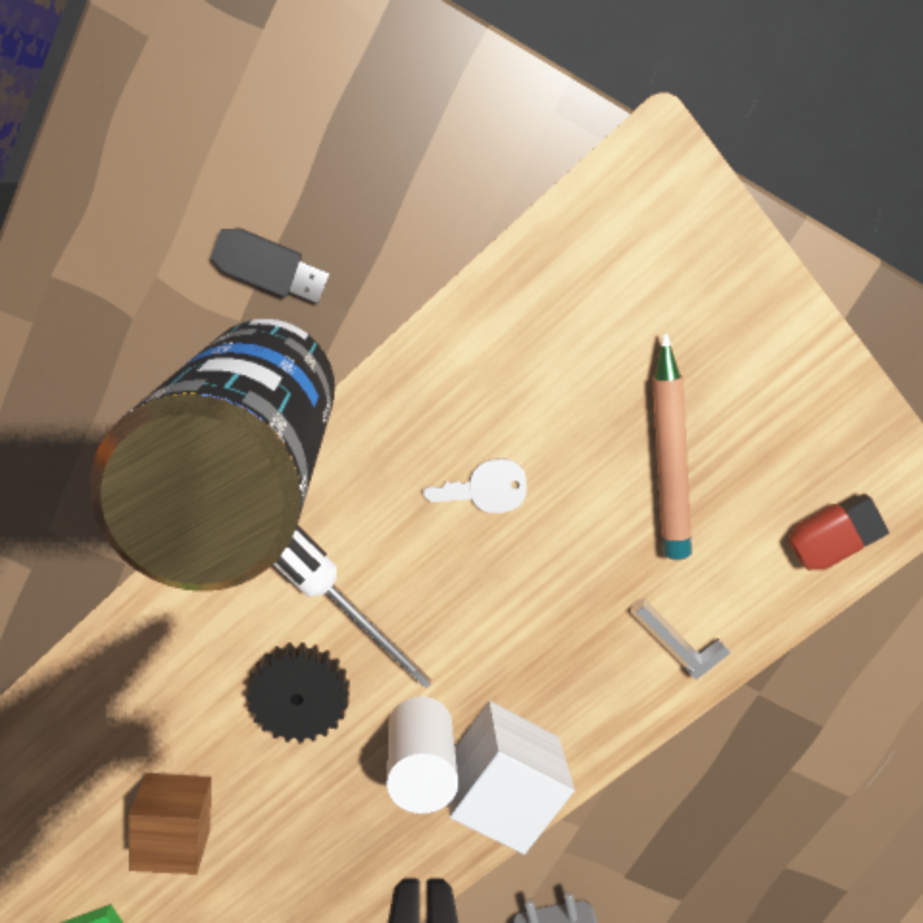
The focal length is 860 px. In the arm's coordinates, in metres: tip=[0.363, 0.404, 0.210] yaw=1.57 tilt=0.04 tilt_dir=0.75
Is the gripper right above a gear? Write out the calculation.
Gear: pixel (299, 693)
Spot straight below the gripper: (404, 386)
Gap right in the picture: about -0.047 m
Gap up in the picture: about -0.133 m
Picture right, in the arm's axes = (cos(yaw), sin(yaw)) = (cos(1.57), sin(1.57)) = (0.001, 1.000)
Picture up, in the arm's axes = (-sin(yaw), cos(yaw)) = (-1.000, 0.001)
Move = gap right * picture right + gap up * picture up = -0.047 * (0.001, 1.000) + (-0.133) * (-1.000, 0.001) = (0.133, -0.047) m
Target = tip + move = (0.363, 0.404) + (0.133, -0.047) = (0.496, 0.357) m
Length of the move = sqrt(0.133^2 + (-0.047)^2) = 0.141 m
Lined up (within 0.02 m)? 0.141 >= 0.02, so no
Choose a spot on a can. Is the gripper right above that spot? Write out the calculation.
Can: pixel (216, 460)
Spot straight below the gripper: (404, 386)
Gap right in the picture: about -0.047 m
Gap up in the picture: about 0.012 m (measured parallel to the ground, though from here the point appears below the landing spot)
Picture right, in the arm's axes = (cos(yaw), sin(yaw)) = (cos(1.57), sin(1.57)) = (0.001, 1.000)
Picture up, in the arm's axes = (-sin(yaw), cos(yaw)) = (-1.000, 0.001)
Move = gap right * picture right + gap up * picture up = -0.047 * (0.001, 1.000) + 0.012 * (-1.000, 0.001) = (-0.012, -0.047) m
Target = tip + move = (0.363, 0.404) + (-0.012, -0.047) = (0.351, 0.357) m
Length of the move = sqrt((-0.012)^2 + (-0.047)^2) = 0.049 m
Lined up (within 0.02 m)? 0.049 >= 0.02, so no
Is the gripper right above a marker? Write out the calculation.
Marker: pixel (672, 454)
Spot straight below the gripper: (404, 386)
Gap right in the picture: about 0.106 m
Gap up in the picture: about -0.026 m
Picture right, in the arm's axes = (cos(yaw), sin(yaw)) = (cos(1.57), sin(1.57)) = (0.001, 1.000)
Picture up, in the arm's axes = (-sin(yaw), cos(yaw)) = (-1.000, 0.001)
Move = gap right * picture right + gap up * picture up = 0.106 * (0.001, 1.000) + (-0.026) * (-1.000, 0.001) = (0.026, 0.106) m
Target = tip + move = (0.363, 0.404) + (0.026, 0.106) = (0.389, 0.510) m
Length of the move = sqrt(0.026^2 + 0.106^2) = 0.109 m
Lined up (within 0.02 m)? 0.109 >= 0.02, so no
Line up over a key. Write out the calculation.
Key: pixel (485, 487)
Spot straight below the gripper: (404, 386)
Gap right in the picture: about 0.033 m
Gap up in the picture: about -0.042 m
Picture right, in the arm's axes = (cos(yaw), sin(yaw)) = (cos(1.57), sin(1.57)) = (0.001, 1.000)
Picture up, in the arm's axes = (-sin(yaw), cos(yaw)) = (-1.000, 0.001)
Move = gap right * picture right + gap up * picture up = 0.033 * (0.001, 1.000) + (-0.042) * (-1.000, 0.001) = (0.042, 0.033) m
Target = tip + move = (0.363, 0.404) + (0.042, 0.033) = (0.405, 0.437) m
Length of the move = sqrt(0.042^2 + 0.033^2) = 0.053 m
Lined up before moving (within 0.02 m)? 0.053 >= 0.02, so no
